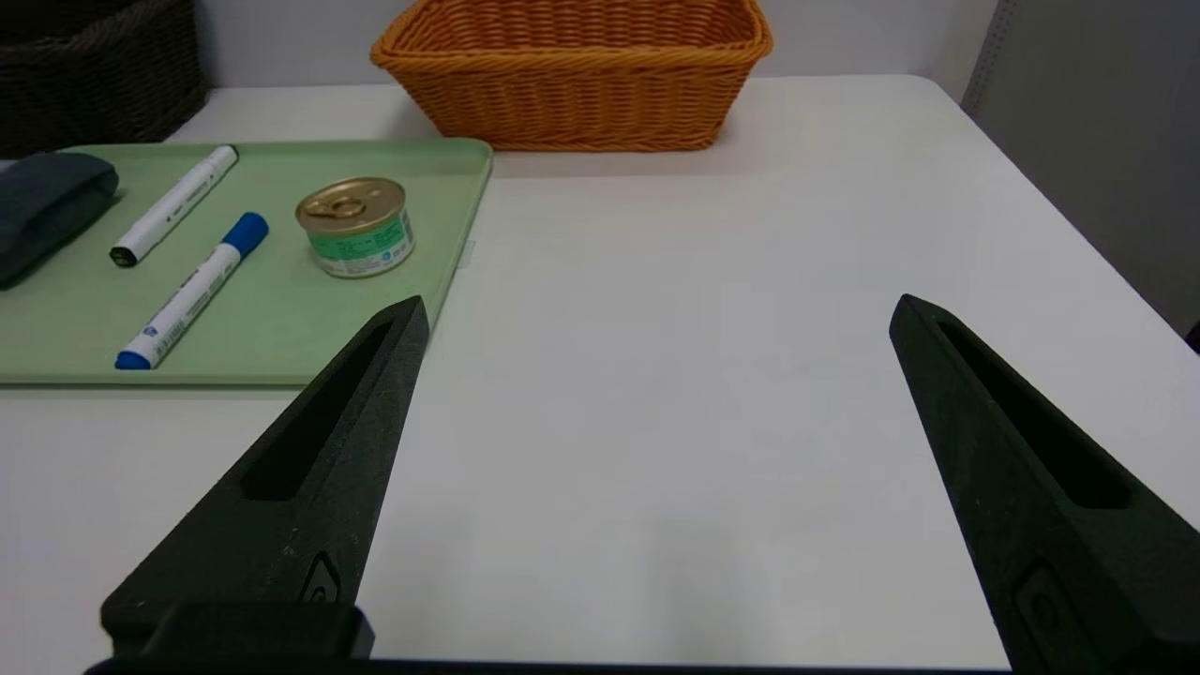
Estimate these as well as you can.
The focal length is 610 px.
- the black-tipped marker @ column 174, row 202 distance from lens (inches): 16.9
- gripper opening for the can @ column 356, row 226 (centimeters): 5.8
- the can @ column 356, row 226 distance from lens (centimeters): 35.3
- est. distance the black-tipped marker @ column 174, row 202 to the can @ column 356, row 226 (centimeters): 18.0
